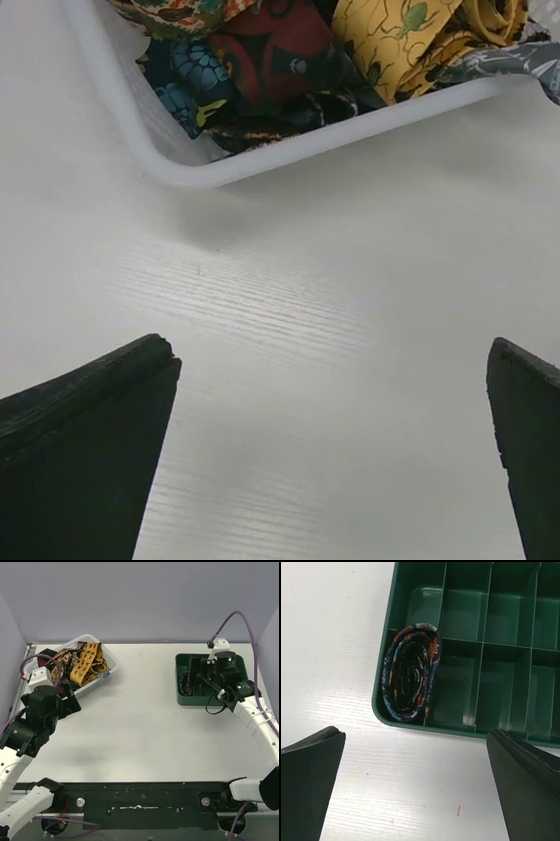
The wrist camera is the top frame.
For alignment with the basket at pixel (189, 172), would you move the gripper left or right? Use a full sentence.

Compared with the jaws, the basket at pixel (189, 172) is off to the left.

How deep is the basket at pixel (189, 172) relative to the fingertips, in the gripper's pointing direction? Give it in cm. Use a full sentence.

In the gripper's forward direction, the gap from the tips to the basket at pixel (189, 172) measures 14.6 cm.

